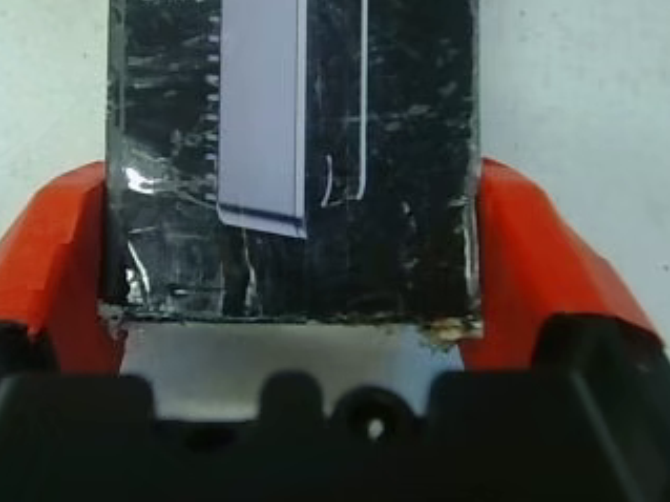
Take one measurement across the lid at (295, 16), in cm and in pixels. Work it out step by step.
True size ≈ 6.0 cm
Edge pixels: (111, 14), (475, 19)
Size in pixels = √((475 - 111)² + (19 - 14)²) = 364 px
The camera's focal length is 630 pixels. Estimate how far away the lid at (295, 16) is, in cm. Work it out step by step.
Depth = focal length × true size / size in pixels = 630 × 6.0 / 364 = 10.4 cm
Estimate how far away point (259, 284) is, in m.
0.101
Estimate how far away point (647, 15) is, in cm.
16.4
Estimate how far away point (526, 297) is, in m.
0.090
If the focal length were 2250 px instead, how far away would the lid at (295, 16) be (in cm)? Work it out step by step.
Depth = focal length × true size / size in pixels = 2250 × 6.0 / 364 = 37.1 cm
